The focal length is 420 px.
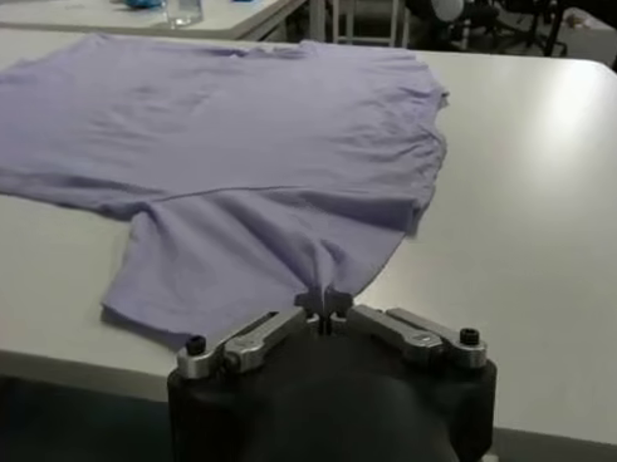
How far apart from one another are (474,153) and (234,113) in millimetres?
247

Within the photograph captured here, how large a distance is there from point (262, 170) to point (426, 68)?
328 millimetres

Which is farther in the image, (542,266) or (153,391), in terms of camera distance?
(542,266)

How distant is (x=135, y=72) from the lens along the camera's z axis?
56.3 centimetres

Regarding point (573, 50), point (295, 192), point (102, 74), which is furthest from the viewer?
point (573, 50)

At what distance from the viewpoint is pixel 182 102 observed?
475 mm

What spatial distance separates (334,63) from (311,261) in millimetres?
403

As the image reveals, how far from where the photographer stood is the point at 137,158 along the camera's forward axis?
0.37 metres

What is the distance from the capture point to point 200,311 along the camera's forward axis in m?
0.25

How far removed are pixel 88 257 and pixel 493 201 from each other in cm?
28.3

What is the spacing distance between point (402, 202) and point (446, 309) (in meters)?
0.09

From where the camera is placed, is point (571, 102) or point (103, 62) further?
point (103, 62)

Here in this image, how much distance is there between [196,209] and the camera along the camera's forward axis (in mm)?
302

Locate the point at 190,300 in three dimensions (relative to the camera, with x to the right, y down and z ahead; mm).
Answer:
(-66, 39, 237)

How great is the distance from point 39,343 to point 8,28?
87.0 centimetres

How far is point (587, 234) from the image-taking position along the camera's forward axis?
268 millimetres

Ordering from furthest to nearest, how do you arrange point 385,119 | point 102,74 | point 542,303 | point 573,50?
point 573,50 → point 102,74 → point 385,119 → point 542,303

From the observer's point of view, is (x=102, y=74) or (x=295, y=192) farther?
(x=102, y=74)

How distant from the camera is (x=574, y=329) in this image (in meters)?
0.21

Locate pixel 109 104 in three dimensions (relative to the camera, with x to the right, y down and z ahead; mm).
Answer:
(-220, -140, 476)

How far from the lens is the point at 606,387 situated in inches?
7.18

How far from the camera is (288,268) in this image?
10.40 inches

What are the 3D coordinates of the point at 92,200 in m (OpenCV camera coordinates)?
(-0.163, -0.023, 0.323)
